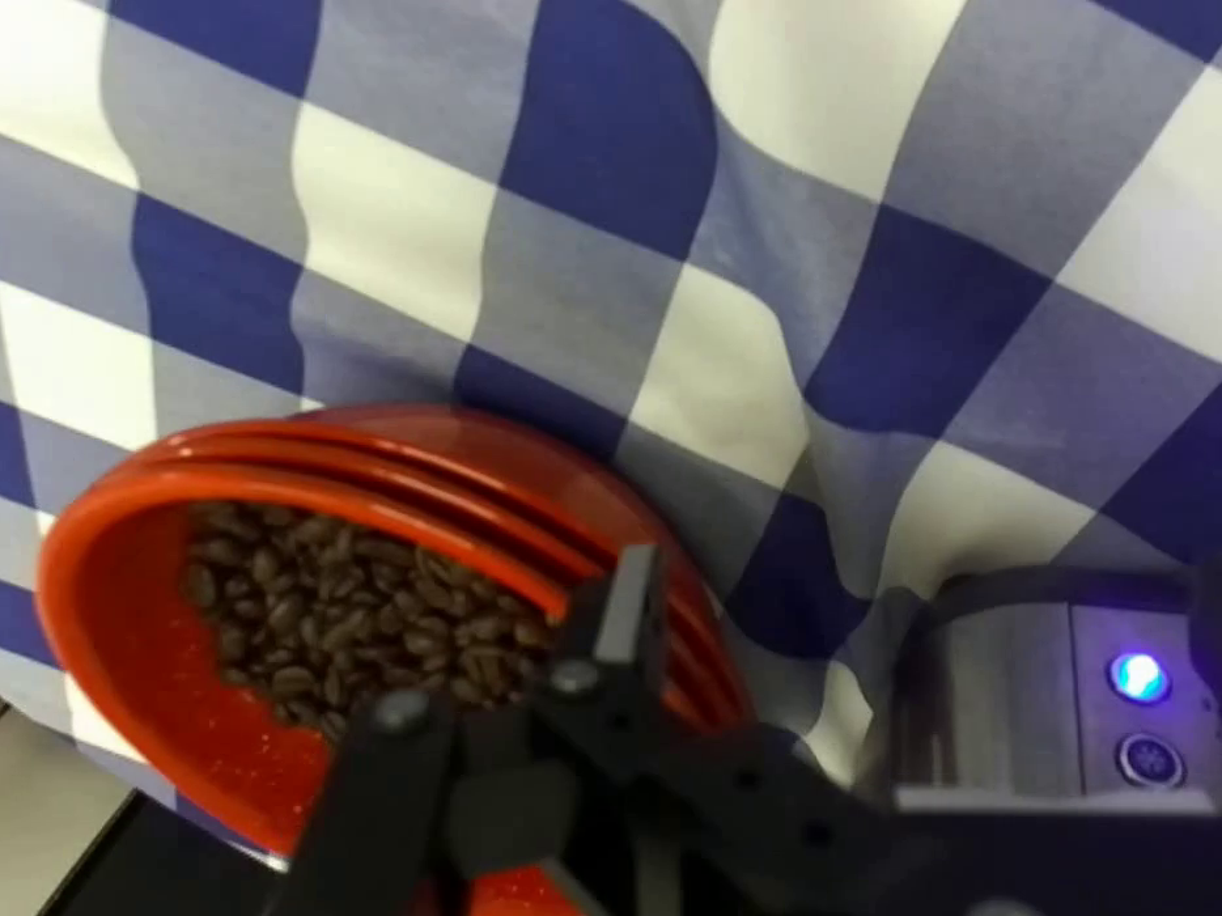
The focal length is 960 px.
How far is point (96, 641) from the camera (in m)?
0.193
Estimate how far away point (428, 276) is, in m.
0.211
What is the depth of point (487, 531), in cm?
17.2
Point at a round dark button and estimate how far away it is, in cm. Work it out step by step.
Location: (1148, 760)
Edges: (1118, 757), (1183, 762)
Size in the image = √((1183 − 1118)² + (762 − 757)²) = 65 px
Real size ≈ 1.1 cm
Distance from the camera = focal length × real size / size in the image = 960 × 1.1 / 65 = 16.2 cm
